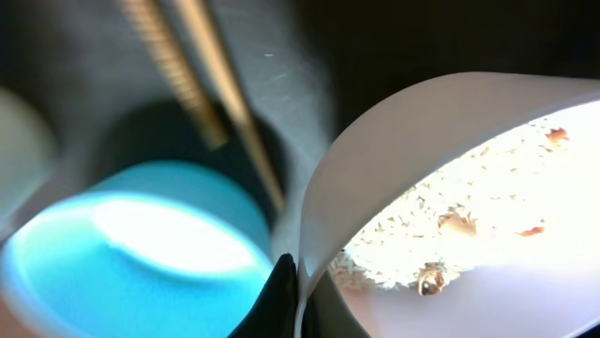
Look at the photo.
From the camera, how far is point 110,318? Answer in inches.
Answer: 6.8 in.
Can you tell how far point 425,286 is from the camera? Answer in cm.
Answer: 12.6 cm.
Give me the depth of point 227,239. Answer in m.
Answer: 0.179 m.
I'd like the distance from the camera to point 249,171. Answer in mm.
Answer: 157 mm.
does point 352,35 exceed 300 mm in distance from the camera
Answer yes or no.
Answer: No.
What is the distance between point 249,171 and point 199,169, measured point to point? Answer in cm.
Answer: 2.6 cm.
